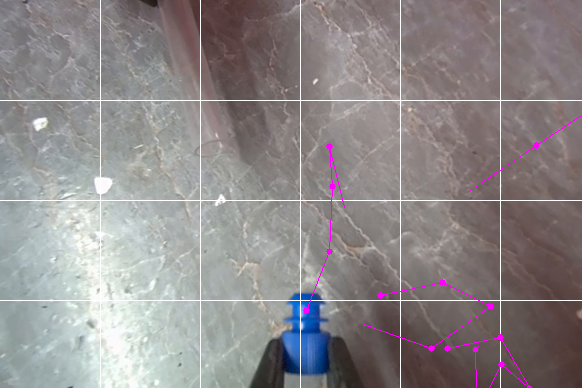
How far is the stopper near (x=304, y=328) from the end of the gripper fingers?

1.3 cm

